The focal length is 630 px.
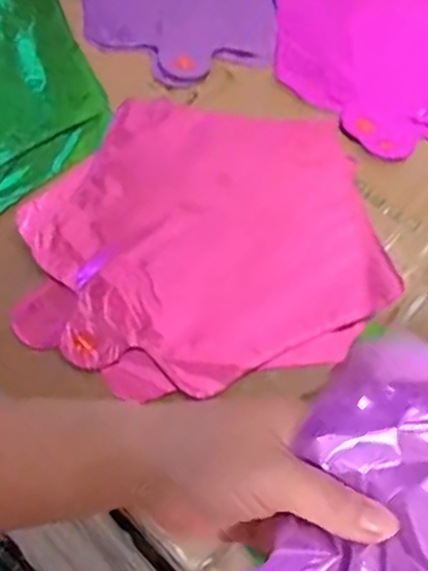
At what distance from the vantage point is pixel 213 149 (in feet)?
1.60

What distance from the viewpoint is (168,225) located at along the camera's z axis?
45.3cm

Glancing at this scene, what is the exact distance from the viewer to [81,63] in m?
0.52

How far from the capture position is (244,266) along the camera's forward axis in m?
0.44

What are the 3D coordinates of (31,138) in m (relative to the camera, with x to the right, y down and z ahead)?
(-0.141, -0.113, 0.472)

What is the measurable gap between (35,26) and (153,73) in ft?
0.38

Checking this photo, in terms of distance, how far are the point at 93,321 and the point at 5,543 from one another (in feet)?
0.87

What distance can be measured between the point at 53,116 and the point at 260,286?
21.1cm

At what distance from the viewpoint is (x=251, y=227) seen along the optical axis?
457 mm

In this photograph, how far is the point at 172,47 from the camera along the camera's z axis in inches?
21.11

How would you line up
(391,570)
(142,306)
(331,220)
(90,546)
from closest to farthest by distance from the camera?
(391,570) < (142,306) < (331,220) < (90,546)

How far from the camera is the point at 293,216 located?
46.3 centimetres

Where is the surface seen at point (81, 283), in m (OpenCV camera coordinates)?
(-0.089, -0.002, 0.415)

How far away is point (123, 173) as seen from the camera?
0.47 metres

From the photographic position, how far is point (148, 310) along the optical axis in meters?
0.41

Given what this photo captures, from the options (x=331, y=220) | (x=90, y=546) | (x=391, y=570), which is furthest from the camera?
(x=90, y=546)

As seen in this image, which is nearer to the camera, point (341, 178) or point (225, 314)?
point (225, 314)

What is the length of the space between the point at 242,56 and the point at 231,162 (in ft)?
0.38

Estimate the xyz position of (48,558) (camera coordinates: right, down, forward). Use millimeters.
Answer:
(-149, 245, 543)

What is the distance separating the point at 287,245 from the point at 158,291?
97 millimetres

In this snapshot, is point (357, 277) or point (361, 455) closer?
point (361, 455)

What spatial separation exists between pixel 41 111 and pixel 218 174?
14.8 cm

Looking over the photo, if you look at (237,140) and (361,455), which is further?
(237,140)
